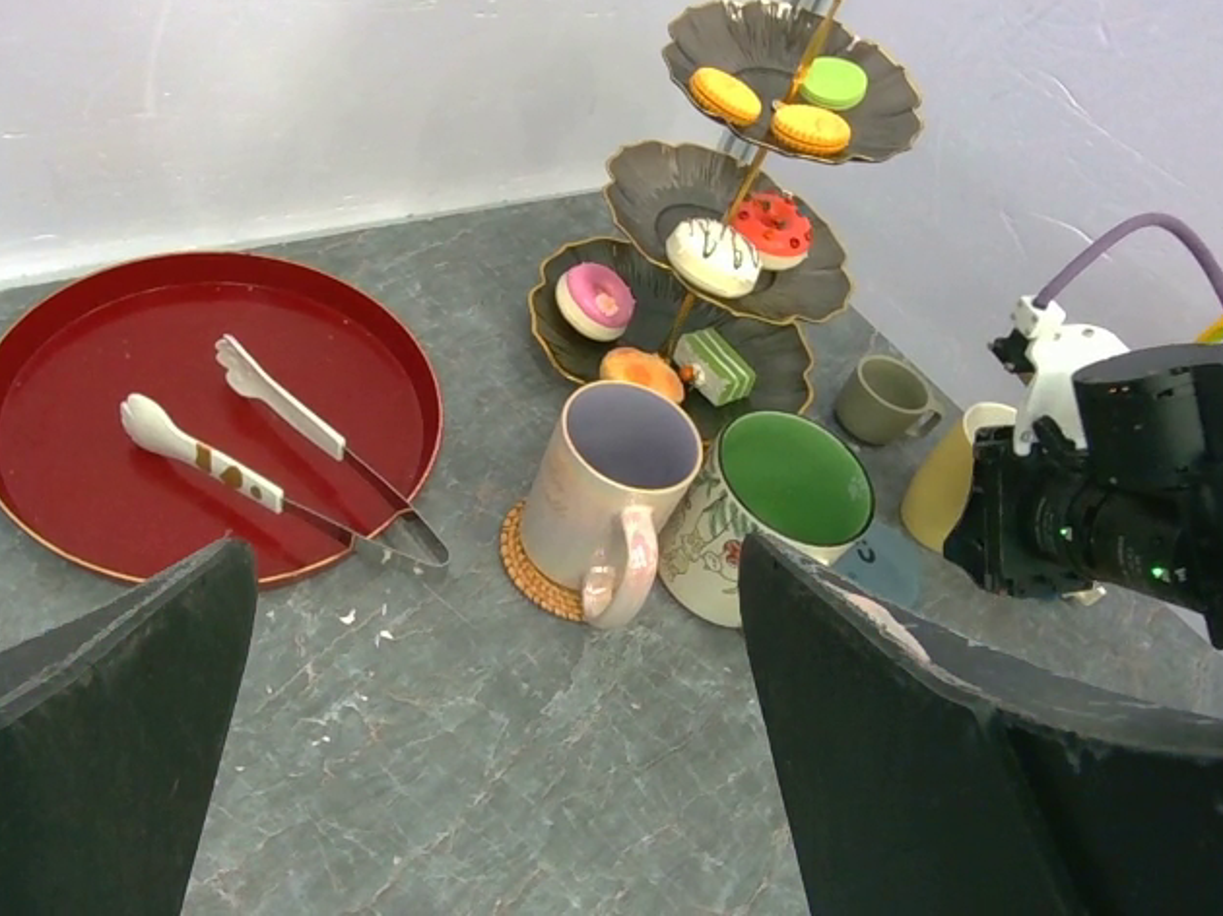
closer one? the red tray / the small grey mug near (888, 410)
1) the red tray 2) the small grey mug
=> 1)
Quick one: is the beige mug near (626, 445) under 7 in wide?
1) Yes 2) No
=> 1)
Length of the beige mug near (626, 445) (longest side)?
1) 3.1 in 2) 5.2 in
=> 2)
